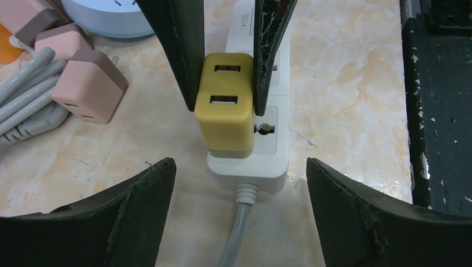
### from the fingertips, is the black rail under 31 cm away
Yes.

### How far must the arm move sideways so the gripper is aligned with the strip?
2.2 cm to the right.

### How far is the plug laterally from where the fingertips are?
0.7 cm to the left.

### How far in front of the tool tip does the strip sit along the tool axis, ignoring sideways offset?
0.6 cm.

